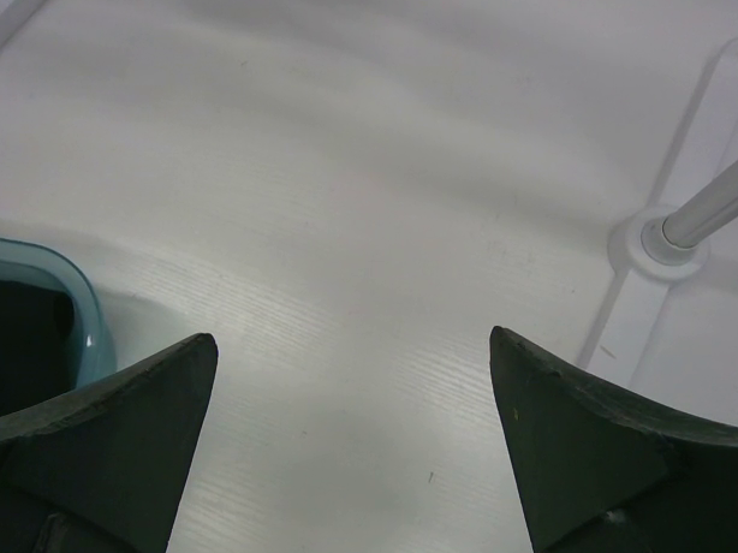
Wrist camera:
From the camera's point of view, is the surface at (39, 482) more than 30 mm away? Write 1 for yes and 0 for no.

1

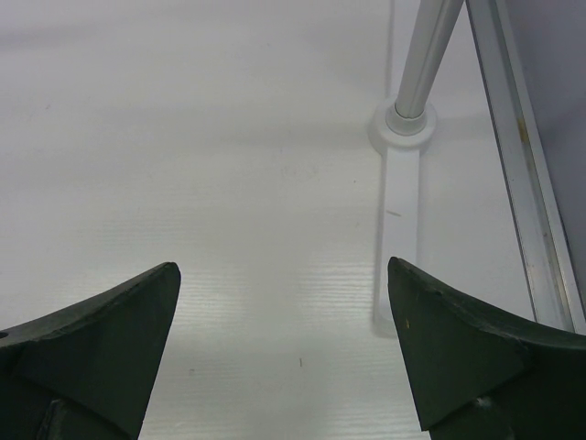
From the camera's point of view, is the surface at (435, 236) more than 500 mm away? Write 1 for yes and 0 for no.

0

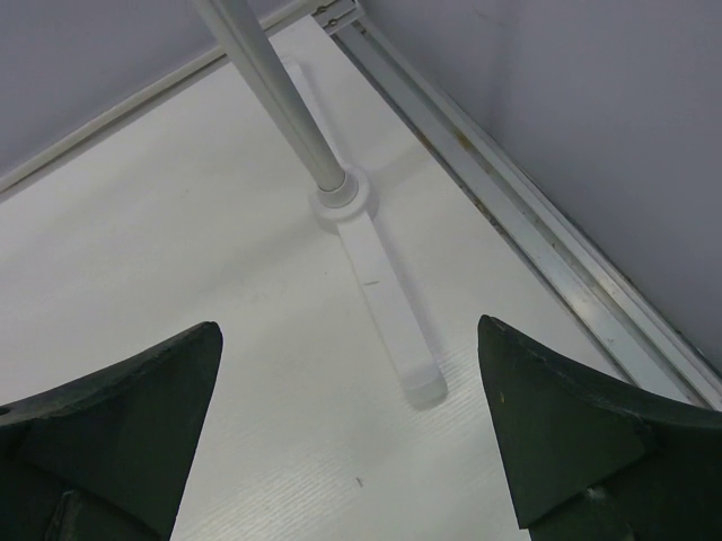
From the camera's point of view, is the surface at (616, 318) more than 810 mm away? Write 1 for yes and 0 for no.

0

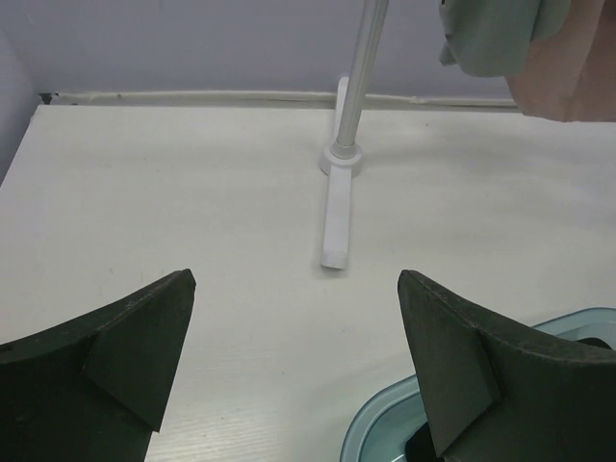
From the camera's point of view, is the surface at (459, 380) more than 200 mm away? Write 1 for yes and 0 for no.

0

